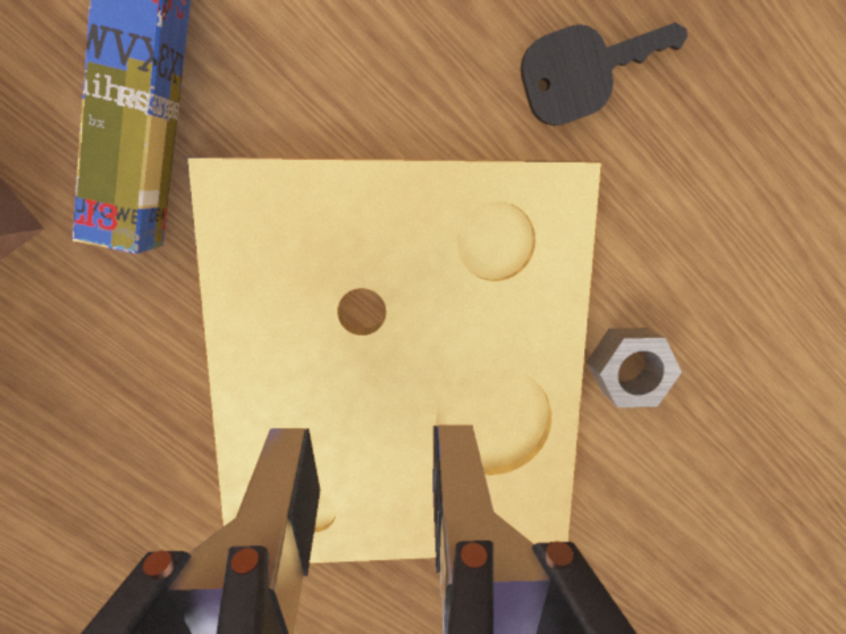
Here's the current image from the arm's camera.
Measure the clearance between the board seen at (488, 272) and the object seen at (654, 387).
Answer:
0.4 centimeters
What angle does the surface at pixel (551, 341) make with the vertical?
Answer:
90°
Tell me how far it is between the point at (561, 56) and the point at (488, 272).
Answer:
7.2 centimeters
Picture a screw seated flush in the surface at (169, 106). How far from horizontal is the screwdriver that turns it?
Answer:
0°
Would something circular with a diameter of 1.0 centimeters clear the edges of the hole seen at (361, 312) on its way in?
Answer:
Yes
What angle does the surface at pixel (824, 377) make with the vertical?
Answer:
90°
